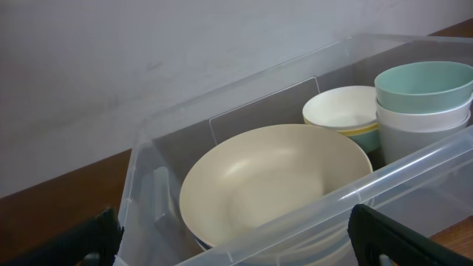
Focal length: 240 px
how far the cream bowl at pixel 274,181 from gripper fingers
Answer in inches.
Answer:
About 8.9 in straight-line.
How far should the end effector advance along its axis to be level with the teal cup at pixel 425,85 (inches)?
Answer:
It's 7.1 in.
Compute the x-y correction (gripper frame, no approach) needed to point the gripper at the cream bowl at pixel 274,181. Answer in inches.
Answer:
Shift 1.9 in right and 4.8 in down.
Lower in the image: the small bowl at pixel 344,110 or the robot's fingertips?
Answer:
In the image, the robot's fingertips appear lower than the small bowl at pixel 344,110.
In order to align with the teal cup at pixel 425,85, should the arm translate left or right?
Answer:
Right, no doubt.
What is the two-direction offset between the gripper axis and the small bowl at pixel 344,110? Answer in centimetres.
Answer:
It's 17.7 cm right and 6.7 cm down.
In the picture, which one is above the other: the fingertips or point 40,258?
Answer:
In the picture, the fingertips are above point 40,258.
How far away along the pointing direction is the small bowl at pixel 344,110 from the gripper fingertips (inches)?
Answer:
It's 11.9 in.
